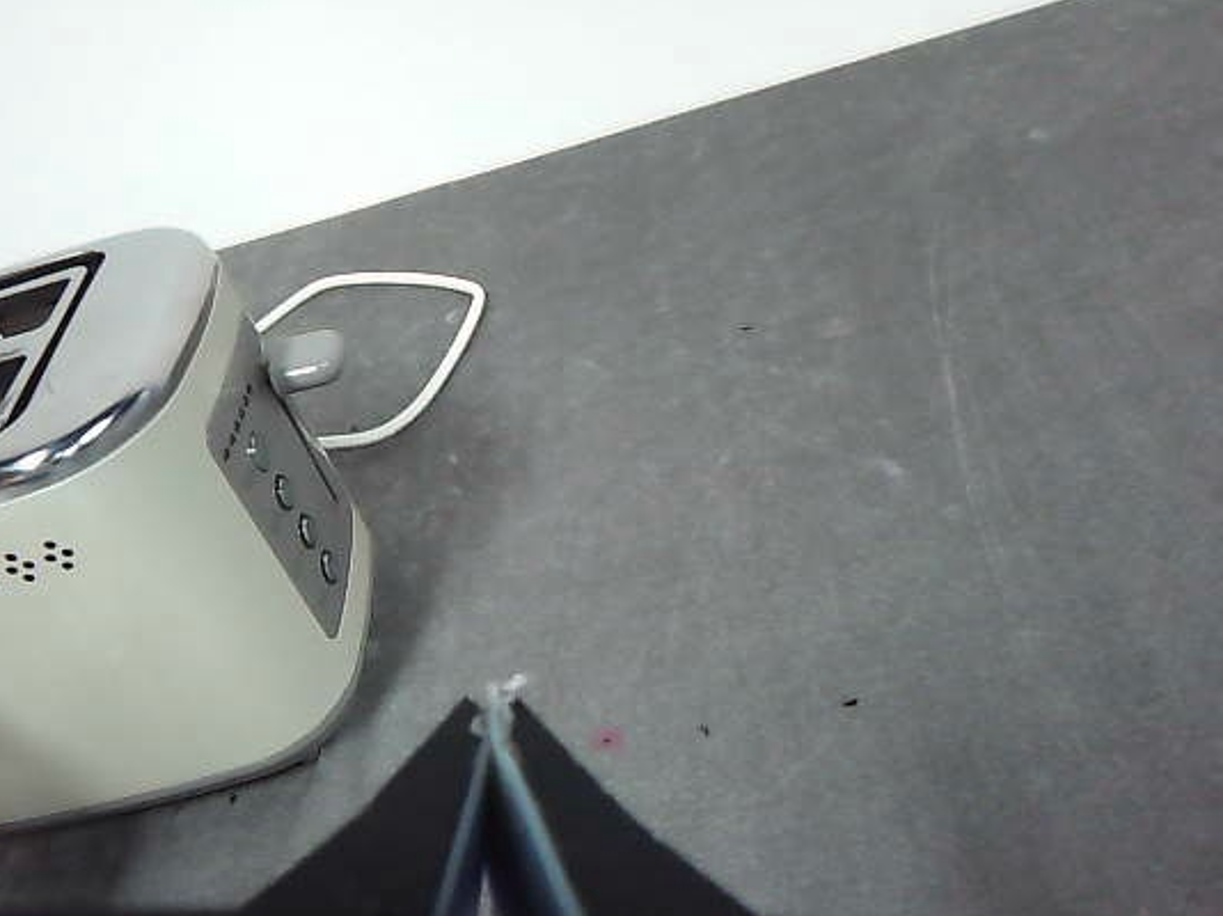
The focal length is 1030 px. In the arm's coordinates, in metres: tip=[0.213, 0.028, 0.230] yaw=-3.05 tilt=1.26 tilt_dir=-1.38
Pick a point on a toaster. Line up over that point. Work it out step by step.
Toaster: pixel (65, 557)
Spot straight below the gripper: below the picture
Offset right in the picture ≈ -0.164 m
Offset up in the picture ≈ 0.153 m
Picture right, in the arm's axes = (cos(yaw), sin(yaw)) = (cos(-3.05), sin(-3.05)) = (-0.996, -0.091)
Picture up, in the arm's axes = (-sin(yaw), cos(yaw)) = (0.091, -0.996)
Move = offset right · picture right + offset up · picture up = -0.164 · (-0.996, -0.091) + 0.153 · (0.091, -0.996) = (0.177, -0.137) m
Goal = tip + move = (0.213, 0.028) + (0.177, -0.137) = (0.390, -0.109) m
Length of the move = √(0.177² + (-0.137)²) = 0.224 m
Lined up before the move (within 0.02 m)? 0.224 ≥ 0.02, so no
